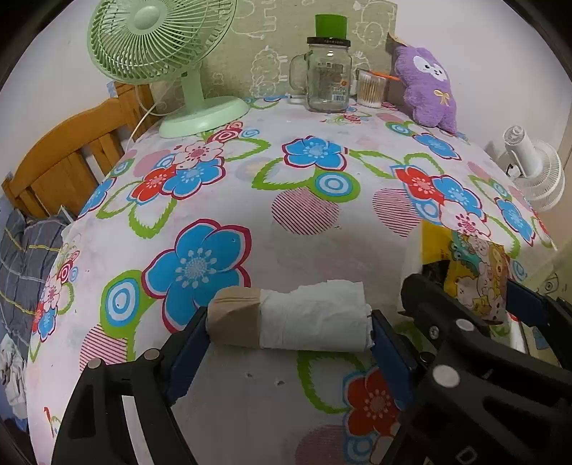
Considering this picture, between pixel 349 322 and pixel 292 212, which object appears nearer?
pixel 349 322

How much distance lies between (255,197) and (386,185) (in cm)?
12.5

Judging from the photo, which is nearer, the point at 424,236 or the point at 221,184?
the point at 424,236

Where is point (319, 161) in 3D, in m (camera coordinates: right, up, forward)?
(0.035, 0.076, 0.227)

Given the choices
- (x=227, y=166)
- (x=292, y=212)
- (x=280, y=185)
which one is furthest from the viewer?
(x=227, y=166)

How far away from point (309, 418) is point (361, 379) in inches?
1.37

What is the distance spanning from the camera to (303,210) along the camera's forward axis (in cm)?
17.7

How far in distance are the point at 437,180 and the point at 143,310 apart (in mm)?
311

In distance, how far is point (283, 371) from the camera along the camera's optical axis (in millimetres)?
100

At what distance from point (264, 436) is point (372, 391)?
6.2 centimetres

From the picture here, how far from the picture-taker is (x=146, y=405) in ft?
0.130

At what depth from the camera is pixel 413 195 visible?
190 millimetres

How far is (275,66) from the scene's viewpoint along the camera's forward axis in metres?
0.382

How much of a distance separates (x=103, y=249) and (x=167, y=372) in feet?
0.567

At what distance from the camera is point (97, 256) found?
0.509 ft

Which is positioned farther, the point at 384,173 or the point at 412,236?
the point at 384,173

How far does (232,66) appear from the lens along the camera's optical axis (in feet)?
1.220

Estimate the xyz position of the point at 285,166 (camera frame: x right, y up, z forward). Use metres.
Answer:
(0.000, 0.068, 0.222)

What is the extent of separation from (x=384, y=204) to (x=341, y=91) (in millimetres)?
250

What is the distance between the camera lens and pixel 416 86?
1.026 feet

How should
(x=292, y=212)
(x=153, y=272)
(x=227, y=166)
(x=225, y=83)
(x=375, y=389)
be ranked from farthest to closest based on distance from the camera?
(x=225, y=83), (x=227, y=166), (x=292, y=212), (x=153, y=272), (x=375, y=389)

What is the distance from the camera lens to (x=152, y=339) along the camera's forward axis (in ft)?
0.360

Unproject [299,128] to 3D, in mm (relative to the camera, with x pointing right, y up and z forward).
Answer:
(19, 149, 291)
